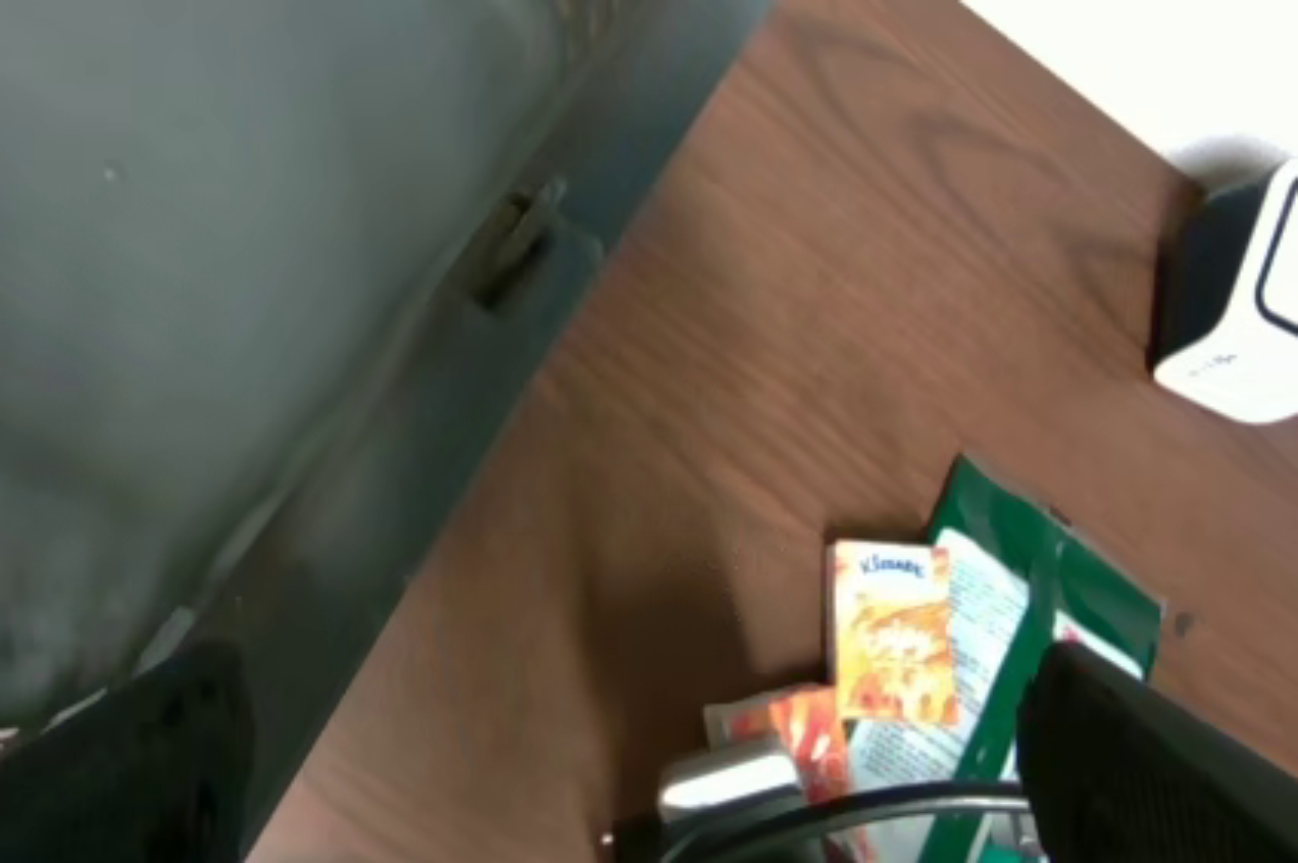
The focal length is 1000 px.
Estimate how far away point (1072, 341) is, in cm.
54.5
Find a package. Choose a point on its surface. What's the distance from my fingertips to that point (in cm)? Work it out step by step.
Where the fingertips would meet: at (618, 697), depth: about 9.5 cm
Package: at (889, 576), depth: about 42.8 cm
Forward = object depth - fingertip depth = 42.8 - 9.5 = 33.3 cm
Right of the fingertips: about 11.3 cm
Down from the fingertips: about 6.6 cm
Total distance = sqrt(forward^2 + right^2 + down^2) = sqrt(33.3^2 + 11.3^2 + 6.6^2) = 35.8 cm
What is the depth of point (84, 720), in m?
0.07
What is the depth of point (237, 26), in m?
0.40
